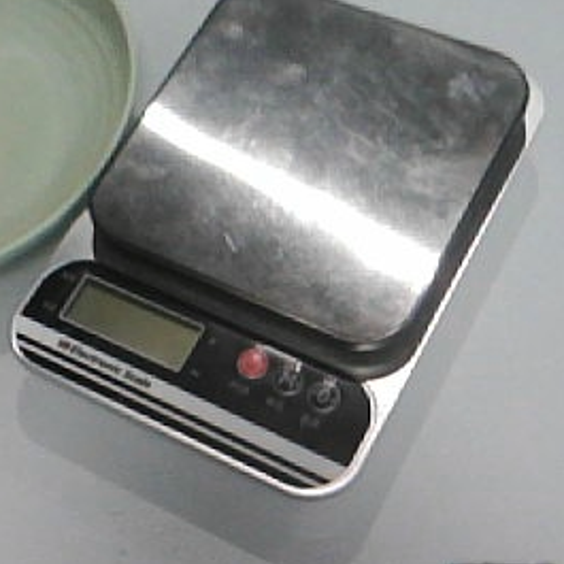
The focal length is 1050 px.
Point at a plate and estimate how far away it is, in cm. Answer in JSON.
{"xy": [39, 118], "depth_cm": 47.3}
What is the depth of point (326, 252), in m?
0.386
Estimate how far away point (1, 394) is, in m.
0.419
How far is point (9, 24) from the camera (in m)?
0.498
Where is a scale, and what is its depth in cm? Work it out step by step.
Location: (286, 218)
Endpoints: (125, 140), (446, 301)
Apparent span = √((446 − 125)² + (301 − 140)²) = 359 px
Actual span ≈ 14.2 cm
Distance from the camera = focal length × actual span ÷ apparent span = 1050 × 14.2 ÷ 359 = 41.5 cm
